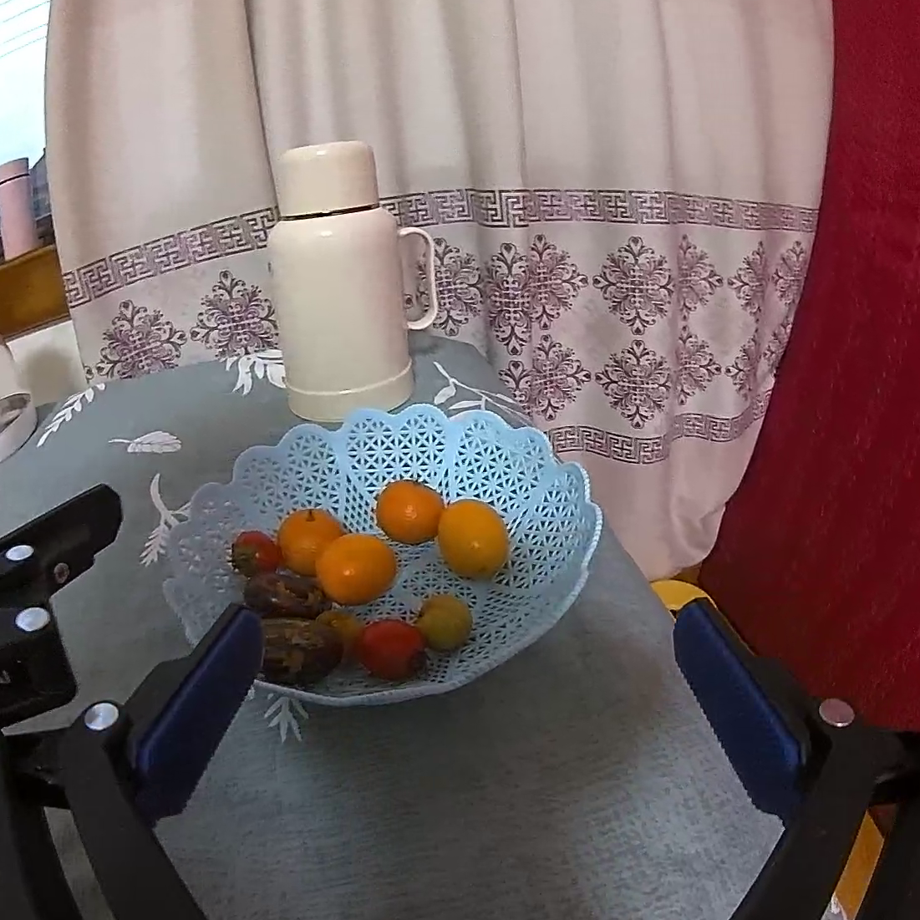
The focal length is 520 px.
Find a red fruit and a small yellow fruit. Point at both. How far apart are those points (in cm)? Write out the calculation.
Red fruit: pixel (391, 648), depth ~ 20.3 cm
Small yellow fruit: pixel (442, 622), depth ~ 22.2 cm
Gap across the image ~ 2.1 cm
Depth gap = 22.2 - 20.3 = 1.9 cm
Distance = sqrt(gap across the image**2 + depth gap**2) = sqrt(2.1**2 + 1.9**2) = 2.8 cm
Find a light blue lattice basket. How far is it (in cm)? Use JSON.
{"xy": [470, 455], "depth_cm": 32.3}
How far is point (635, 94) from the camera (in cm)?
57.2
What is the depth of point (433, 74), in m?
0.535
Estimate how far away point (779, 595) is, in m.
0.914
